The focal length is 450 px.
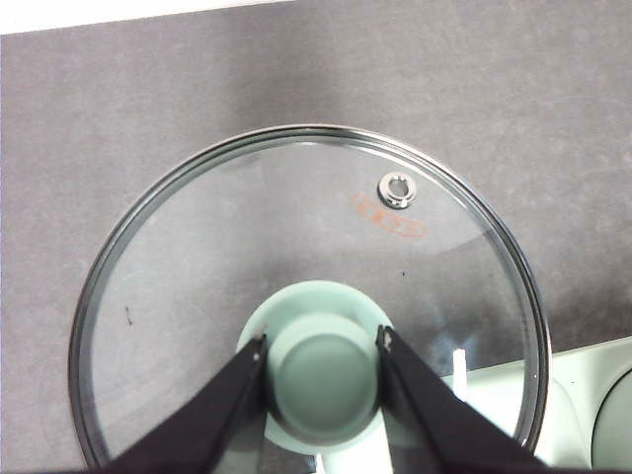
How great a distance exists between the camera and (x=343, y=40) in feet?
1.465

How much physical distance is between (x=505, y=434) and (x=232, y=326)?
1.076 feet

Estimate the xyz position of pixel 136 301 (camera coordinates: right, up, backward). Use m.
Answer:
(-0.154, -0.053, -0.372)

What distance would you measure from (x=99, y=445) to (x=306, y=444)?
0.266ft

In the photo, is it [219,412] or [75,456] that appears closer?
[219,412]

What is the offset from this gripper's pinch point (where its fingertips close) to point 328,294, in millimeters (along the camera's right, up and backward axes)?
(0, 14, -1)

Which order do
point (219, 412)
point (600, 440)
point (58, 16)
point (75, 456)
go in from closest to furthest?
1. point (219, 412)
2. point (600, 440)
3. point (75, 456)
4. point (58, 16)

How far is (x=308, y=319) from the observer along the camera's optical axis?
4.38 inches

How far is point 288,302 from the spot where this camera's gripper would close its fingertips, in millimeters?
16

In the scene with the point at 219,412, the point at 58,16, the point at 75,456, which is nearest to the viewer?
the point at 219,412

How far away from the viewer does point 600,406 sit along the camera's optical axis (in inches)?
12.59

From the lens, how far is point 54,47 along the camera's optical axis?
0.421 metres

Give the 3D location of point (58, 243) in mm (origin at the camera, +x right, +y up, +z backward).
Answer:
(-221, -5, -376)

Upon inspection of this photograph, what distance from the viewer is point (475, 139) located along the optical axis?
16.90 inches

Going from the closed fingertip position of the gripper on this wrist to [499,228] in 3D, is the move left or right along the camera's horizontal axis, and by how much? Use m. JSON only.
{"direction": "right", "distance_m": 0.065}

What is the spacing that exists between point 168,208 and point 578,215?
15.34 inches

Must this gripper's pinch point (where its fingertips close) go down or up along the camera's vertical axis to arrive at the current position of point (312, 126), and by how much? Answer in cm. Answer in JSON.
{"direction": "up", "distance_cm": 7.2}

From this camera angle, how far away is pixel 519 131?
435 mm

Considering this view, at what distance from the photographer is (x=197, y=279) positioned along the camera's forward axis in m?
0.382

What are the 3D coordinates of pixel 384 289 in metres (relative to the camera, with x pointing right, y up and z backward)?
(0.053, -0.045, -0.387)

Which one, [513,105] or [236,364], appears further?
[513,105]

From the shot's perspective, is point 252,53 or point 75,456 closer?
point 75,456

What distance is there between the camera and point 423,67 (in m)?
0.445

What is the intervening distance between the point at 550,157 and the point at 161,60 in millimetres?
381

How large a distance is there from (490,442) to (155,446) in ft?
0.175

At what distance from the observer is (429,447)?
0.253ft

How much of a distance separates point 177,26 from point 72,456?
38.6cm
